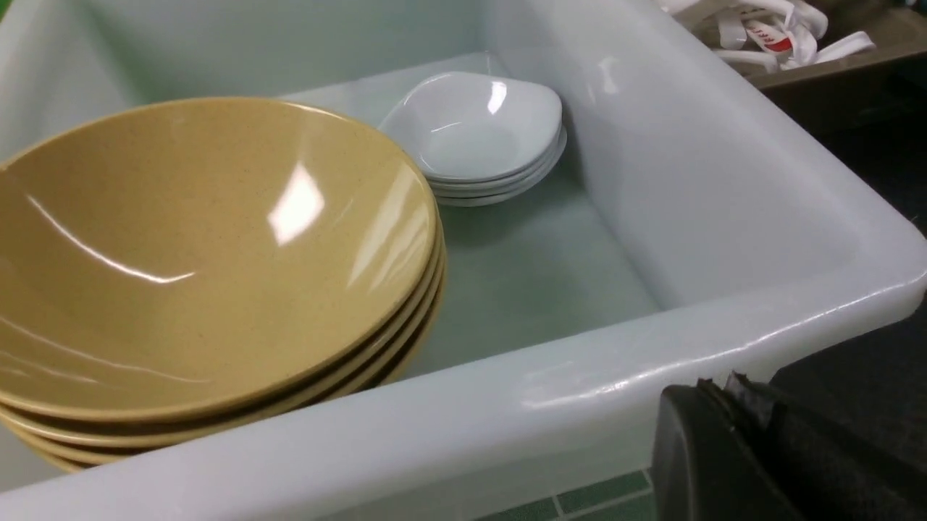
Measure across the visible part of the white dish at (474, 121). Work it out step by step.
Physical span ≈ 12.7 cm
Edges: (386, 118), (554, 138)
Apparent span = √((554 - 386)² + (138 - 118)²) = 169 px
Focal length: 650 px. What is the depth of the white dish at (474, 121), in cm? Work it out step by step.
Distance = focal length · physical span / apparent span = 650 · 12.7 / 169 = 48.8 cm
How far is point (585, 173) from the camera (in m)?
0.480
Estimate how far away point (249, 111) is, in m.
0.383
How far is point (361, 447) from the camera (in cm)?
20.1
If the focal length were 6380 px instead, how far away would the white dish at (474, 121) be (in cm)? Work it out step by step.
Distance = focal length · physical span / apparent span = 6380 · 12.7 / 169 = 479.4 cm
